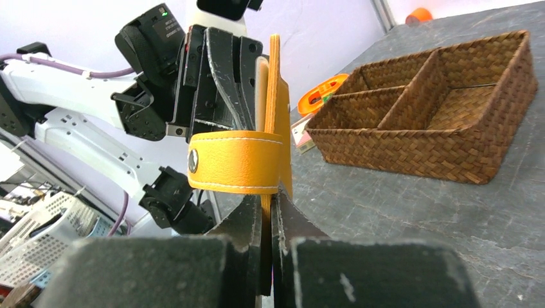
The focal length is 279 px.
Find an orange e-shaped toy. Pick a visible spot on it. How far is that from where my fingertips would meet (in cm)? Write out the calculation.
Where the fingertips would meet: pixel (268, 186), depth ≈ 15.0 cm
Orange e-shaped toy: pixel (321, 92), depth ≈ 67.2 cm
Ahead = object depth - fingertip depth = 67.2 - 15.0 = 52.2 cm
Right of the fingertips ≈ 12.4 cm
Down from the fingertips ≈ -16.7 cm
Straight-line distance = √(ahead² + right² + down²) = √(52.2² + 12.4² + (-16.7)²) = 56.2 cm
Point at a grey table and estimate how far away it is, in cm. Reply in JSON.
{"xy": [398, 224], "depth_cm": 32.5}
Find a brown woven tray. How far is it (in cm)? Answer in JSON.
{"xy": [417, 147], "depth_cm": 32.2}
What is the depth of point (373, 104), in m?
0.45
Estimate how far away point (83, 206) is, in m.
0.75
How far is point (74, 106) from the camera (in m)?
0.38
